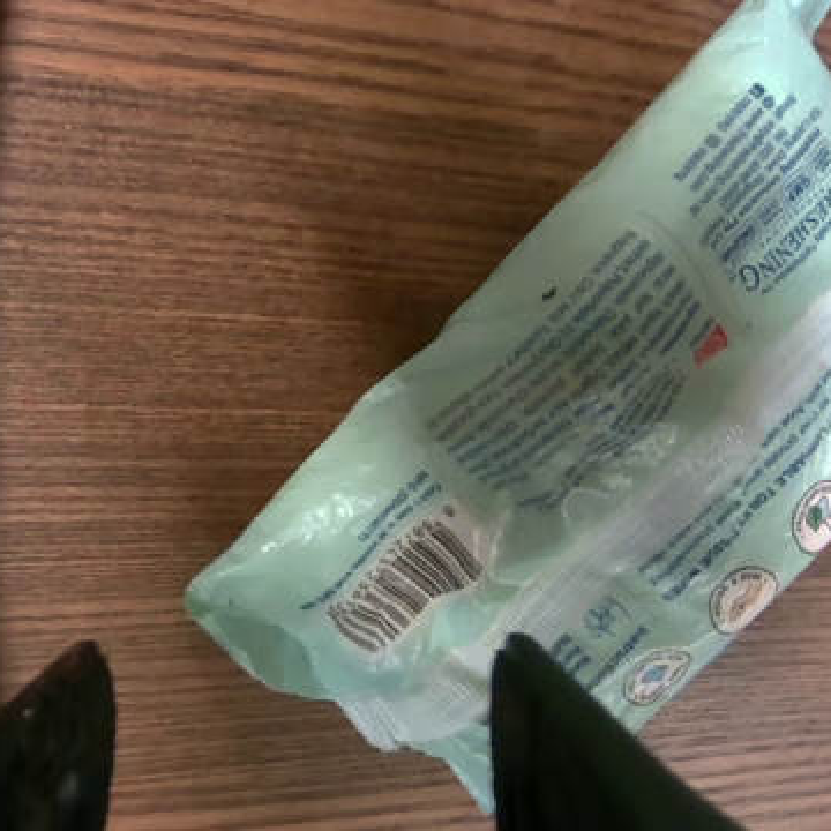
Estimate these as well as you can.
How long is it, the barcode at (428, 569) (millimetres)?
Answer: approximately 23 mm
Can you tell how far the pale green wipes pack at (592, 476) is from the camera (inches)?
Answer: approximately 4.4 in
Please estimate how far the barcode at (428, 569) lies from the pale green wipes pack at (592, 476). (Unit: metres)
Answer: approximately 0.028 m
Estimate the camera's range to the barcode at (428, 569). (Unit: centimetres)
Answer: approximately 11.2 cm
